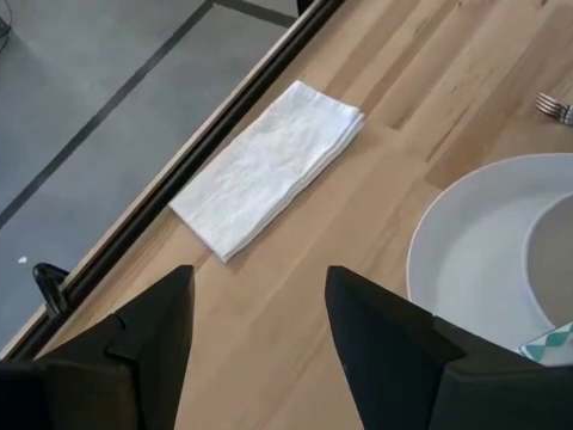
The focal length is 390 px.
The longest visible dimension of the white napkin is 23.7cm.
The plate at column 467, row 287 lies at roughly 35.9cm from the camera.
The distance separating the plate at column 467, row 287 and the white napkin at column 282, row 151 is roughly 24.5cm.
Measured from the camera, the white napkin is 47.4cm away.
